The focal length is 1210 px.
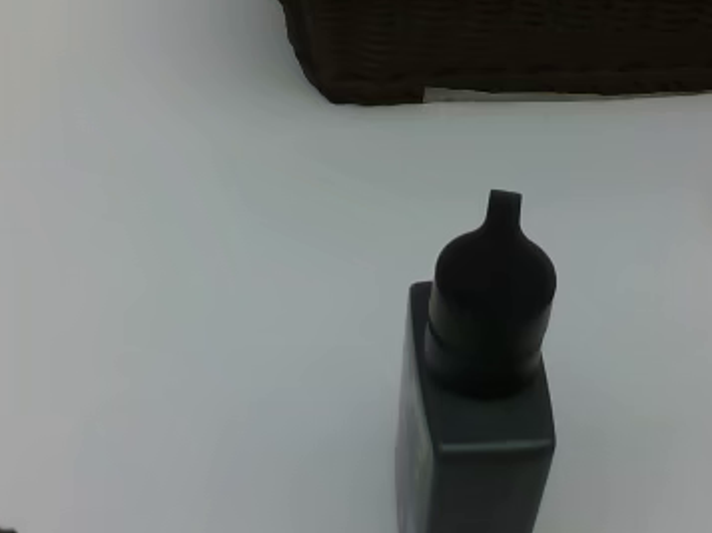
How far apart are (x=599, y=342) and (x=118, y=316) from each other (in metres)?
0.182

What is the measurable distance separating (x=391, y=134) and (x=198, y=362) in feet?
0.468

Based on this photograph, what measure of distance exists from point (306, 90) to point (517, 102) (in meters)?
0.095

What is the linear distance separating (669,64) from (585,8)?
6.0cm

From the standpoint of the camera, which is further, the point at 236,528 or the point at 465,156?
the point at 465,156

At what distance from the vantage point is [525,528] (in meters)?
0.329

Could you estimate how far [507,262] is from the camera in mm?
283

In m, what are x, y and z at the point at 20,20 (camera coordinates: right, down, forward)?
(-0.154, -0.113, 0.565)

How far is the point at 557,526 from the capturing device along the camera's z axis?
0.408 meters

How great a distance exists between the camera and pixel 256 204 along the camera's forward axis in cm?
49.7

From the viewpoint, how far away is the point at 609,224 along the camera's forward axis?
0.495 meters

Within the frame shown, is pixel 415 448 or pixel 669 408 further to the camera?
pixel 669 408

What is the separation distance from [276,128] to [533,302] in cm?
26.6

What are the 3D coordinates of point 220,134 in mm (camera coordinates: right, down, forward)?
(-58, -57, 522)

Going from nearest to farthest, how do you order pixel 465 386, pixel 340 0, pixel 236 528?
pixel 465 386 < pixel 236 528 < pixel 340 0

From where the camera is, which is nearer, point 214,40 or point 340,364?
point 340,364

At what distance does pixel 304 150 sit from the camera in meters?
0.518

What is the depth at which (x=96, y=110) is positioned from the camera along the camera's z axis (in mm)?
529

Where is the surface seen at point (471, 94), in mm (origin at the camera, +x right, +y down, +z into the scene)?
(52, -77, 539)

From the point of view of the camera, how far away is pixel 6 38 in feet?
1.825

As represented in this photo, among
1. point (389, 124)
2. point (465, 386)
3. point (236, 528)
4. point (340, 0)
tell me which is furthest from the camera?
point (389, 124)

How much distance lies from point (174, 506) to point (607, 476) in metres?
0.149

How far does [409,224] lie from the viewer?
1.615 ft
